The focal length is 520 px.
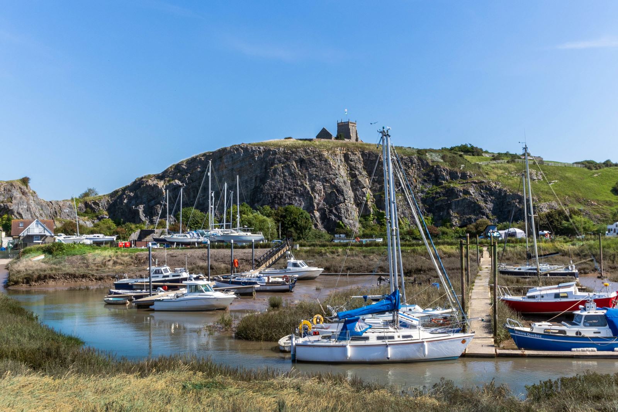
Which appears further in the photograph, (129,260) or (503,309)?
(129,260)

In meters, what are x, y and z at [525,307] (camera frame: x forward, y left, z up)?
(28.52, -11.88, -5.57)

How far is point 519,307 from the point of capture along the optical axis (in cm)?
2873

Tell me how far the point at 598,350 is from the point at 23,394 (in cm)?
1914

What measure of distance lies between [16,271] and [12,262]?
11495 millimetres

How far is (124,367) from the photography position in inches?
629

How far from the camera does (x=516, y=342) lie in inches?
811

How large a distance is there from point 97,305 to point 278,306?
13.9m

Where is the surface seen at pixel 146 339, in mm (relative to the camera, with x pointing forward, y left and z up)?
(25375, 7939, -6498)

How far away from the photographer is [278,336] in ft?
78.3

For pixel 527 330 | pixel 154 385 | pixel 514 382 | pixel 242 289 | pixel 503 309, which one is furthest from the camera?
pixel 242 289

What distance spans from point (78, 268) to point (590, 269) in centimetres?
5213

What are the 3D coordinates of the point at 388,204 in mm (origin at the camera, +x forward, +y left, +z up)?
(24312, -3709, 90)

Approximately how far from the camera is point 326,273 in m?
59.1

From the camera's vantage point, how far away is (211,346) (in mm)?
23094

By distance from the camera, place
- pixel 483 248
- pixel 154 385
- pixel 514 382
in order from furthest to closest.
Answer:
pixel 483 248, pixel 514 382, pixel 154 385

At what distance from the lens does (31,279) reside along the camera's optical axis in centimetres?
4900

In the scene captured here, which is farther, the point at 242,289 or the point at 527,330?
the point at 242,289

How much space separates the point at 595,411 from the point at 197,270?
4750 centimetres

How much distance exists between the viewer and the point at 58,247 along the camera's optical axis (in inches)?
2509

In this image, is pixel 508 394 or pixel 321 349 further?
pixel 321 349

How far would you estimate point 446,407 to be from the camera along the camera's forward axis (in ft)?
40.3

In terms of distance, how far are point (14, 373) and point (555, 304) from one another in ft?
83.5
